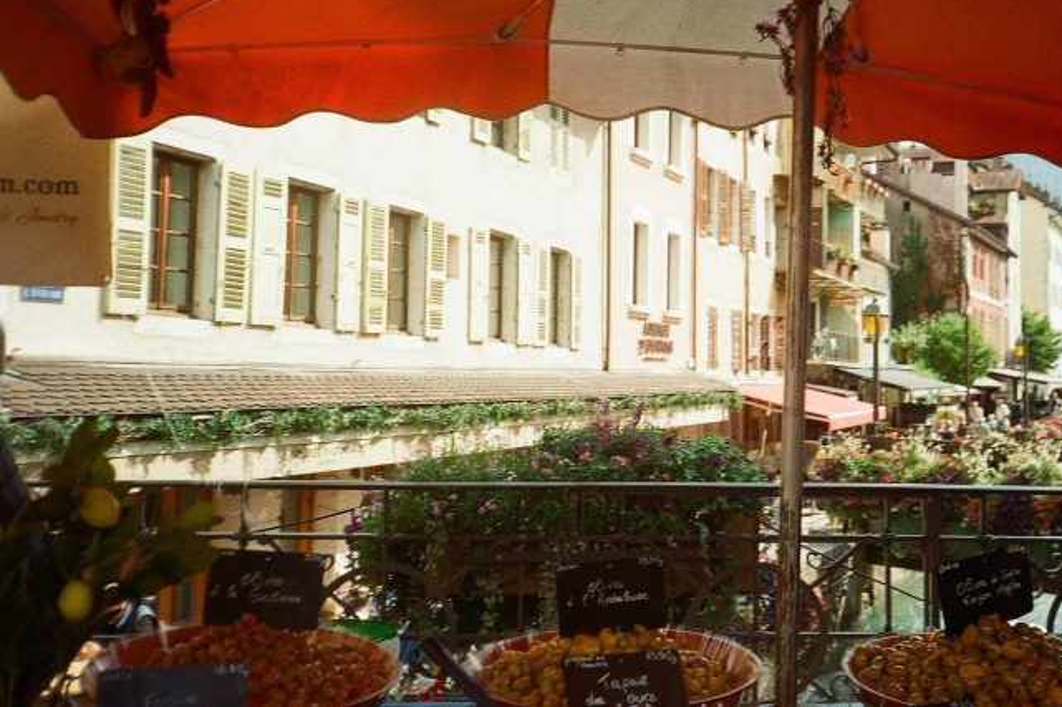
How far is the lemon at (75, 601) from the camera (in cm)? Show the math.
Endpoints: (75, 579), (75, 623)
Actual span: about 6.0 cm
Span in pixels = 623 - 579 = 44 px
Focal length: about 1180 px
Distance = focal length * actual span / span in pixels = 1180 * 6.0 / 44 = 160.9 cm
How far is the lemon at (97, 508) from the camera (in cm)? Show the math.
Endpoints: (78, 509), (121, 509)
Actual span: about 6.3 cm
Span in pixels = 121 - 78 = 43 px
Distance = focal length * actual span / span in pixels = 1180 * 6.3 / 43 = 172.9 cm
